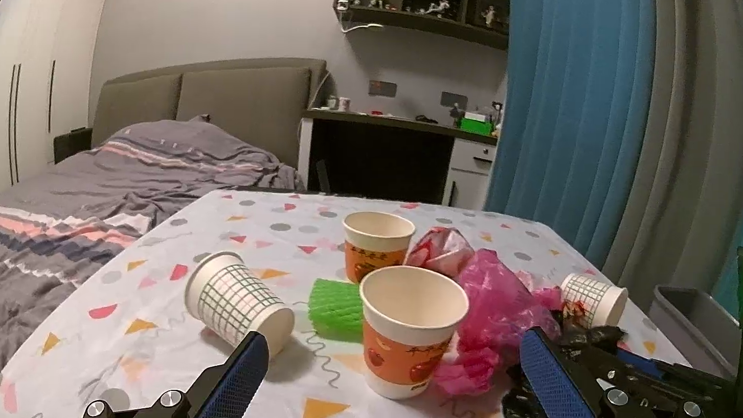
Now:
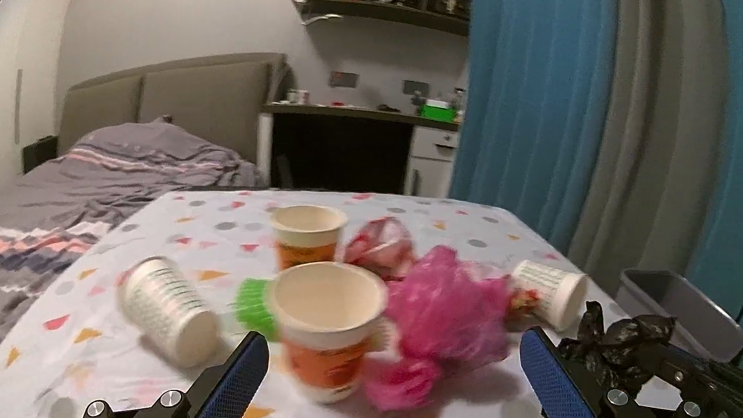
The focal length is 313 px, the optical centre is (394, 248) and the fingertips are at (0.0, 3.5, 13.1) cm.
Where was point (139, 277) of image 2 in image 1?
[211, 271]
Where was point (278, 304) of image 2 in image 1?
[370, 304]
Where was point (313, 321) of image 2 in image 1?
[407, 320]
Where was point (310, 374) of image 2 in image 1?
[391, 371]
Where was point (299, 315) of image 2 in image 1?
[392, 315]
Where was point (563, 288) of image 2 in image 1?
[606, 301]
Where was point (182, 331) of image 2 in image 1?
[261, 327]
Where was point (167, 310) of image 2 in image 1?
[245, 305]
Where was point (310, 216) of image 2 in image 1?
[381, 222]
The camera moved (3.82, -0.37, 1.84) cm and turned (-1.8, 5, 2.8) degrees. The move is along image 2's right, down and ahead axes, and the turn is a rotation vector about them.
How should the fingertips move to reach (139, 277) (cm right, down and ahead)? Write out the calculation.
Same point in image 1: (211, 271)
Lens distortion: too large to triangulate
Estimated depth ≈ 18.3 cm
Right of the camera ≈ -19.9 cm
Down from the camera ≈ 2.3 cm
Offset = (right, down, depth) - fingertips = (-19.9, 2.3, 18.3) - (0.0, 3.5, 13.1) = (-19.9, -1.2, 5.2) cm
If I closed now, would that point be between the fingertips? no
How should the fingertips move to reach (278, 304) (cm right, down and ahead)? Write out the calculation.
Same point in image 1: (370, 304)
Lens distortion: too large to triangulate
Estimated depth ≈ 18.1 cm
Right of the camera ≈ -7.1 cm
Down from the camera ≈ 3.5 cm
Offset = (right, down, depth) - fingertips = (-7.1, 3.5, 18.1) - (0.0, 3.5, 13.1) = (-7.1, 0.0, 5.0) cm
If I closed now, would that point be between the fingertips? no
